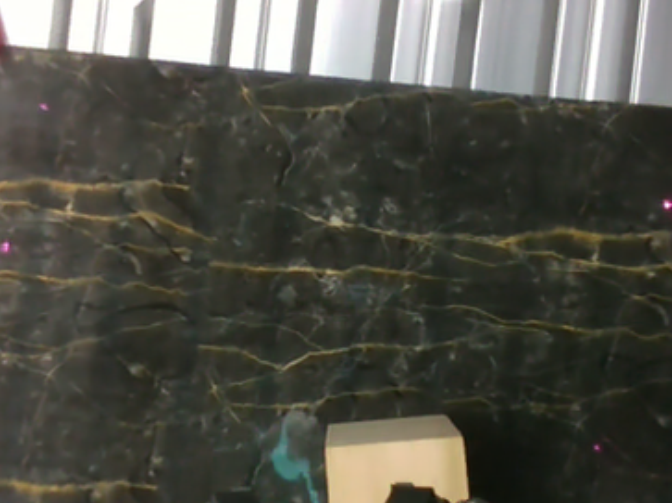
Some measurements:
measured distance the surface at (400, 263) to the surface at (199, 354) - 0.107 meters
viewer distance to the surface at (160, 474) - 0.399 meters
camera depth of the surface at (400, 263) - 0.402 meters
range to the surface at (93, 320) - 0.402 meters
the surface at (521, 485) distance from viewpoint - 0.397 meters
